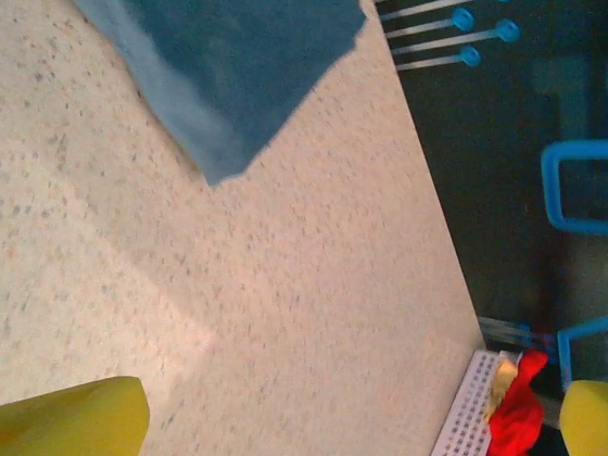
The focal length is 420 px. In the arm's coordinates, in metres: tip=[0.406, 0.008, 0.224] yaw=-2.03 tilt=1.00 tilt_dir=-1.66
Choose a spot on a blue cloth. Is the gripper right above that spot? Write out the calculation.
Blue cloth: pixel (225, 59)
Where the gripper would land: (19, 275)
Gap right in the picture ~ 0.106 m
Gap up in the picture ~ 0.120 m
Picture right, in the arm's axes = (cos(yaw), sin(yaw)) = (cos(-2.03), sin(-2.03)) = (-0.443, -0.896)
Picture up, in the arm's axes = (-sin(yaw), cos(yaw)) = (0.896, -0.443)
Move = gap right * picture right + gap up * picture up = 0.106 * (-0.443, -0.896) + 0.120 * (0.896, -0.443) = (0.061, -0.148) m
New position = tip + move = (0.406, 0.008) + (0.061, -0.148) = (0.467, -0.140) m
Length of the move = sqrt(0.061**2 + (-0.148)**2) = 0.160 m
Lined up (within 0.02 m)? 0.160 >= 0.02, so no
